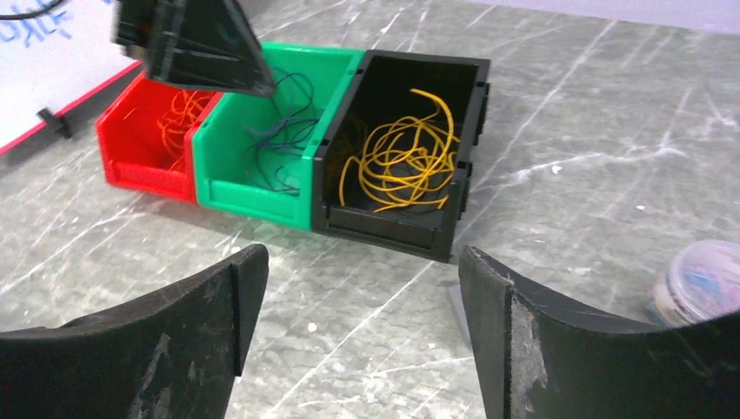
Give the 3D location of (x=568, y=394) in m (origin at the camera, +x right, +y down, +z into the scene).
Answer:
(0.034, 0.033, 0.067)

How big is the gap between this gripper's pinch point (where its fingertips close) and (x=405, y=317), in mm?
174

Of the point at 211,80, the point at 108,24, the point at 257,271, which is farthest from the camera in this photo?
the point at 108,24

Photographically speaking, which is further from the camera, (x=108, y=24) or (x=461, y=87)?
(x=108, y=24)

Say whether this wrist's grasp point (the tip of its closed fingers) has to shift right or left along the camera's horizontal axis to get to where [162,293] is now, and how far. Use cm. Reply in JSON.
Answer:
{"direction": "left", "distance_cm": 4.9}

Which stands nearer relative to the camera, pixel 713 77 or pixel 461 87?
pixel 461 87

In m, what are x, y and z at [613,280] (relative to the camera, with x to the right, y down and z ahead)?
(0.188, 0.058, 0.298)

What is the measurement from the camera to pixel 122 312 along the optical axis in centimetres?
8.3

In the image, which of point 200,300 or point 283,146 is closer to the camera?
point 200,300

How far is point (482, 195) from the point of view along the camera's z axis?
0.357 metres

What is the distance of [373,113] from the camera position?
38.1 centimetres

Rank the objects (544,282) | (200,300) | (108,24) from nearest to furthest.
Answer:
(200,300), (544,282), (108,24)

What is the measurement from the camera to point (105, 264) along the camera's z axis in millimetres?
377

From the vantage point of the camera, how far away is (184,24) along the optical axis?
220 mm

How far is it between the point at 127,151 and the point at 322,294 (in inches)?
10.08

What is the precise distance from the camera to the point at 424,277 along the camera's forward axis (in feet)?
1.057

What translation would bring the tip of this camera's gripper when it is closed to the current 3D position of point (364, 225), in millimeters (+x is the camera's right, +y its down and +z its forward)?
(-5, -4, 166)

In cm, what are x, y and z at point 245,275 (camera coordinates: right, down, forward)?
(-4.5, 2.3, 13.0)

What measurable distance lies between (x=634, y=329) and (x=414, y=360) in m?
0.246

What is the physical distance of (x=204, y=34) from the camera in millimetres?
228

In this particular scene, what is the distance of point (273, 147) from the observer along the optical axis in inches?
16.60

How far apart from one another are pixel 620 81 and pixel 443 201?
0.250 meters

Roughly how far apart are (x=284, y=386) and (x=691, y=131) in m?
0.437

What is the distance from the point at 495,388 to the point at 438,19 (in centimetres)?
51.6

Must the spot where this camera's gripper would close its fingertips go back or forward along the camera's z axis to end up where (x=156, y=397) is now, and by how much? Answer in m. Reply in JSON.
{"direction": "back", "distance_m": 0.073}

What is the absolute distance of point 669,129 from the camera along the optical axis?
36.7 centimetres

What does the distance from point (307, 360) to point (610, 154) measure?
33.4cm
